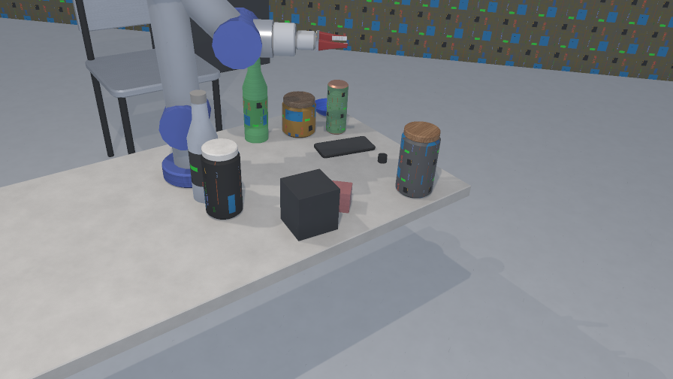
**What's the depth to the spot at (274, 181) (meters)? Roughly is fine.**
1.18 m

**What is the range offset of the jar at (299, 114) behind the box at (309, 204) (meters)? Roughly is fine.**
0.35 m

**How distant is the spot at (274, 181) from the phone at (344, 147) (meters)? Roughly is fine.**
0.23 m

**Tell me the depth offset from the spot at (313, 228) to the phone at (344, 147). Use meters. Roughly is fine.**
0.31 m

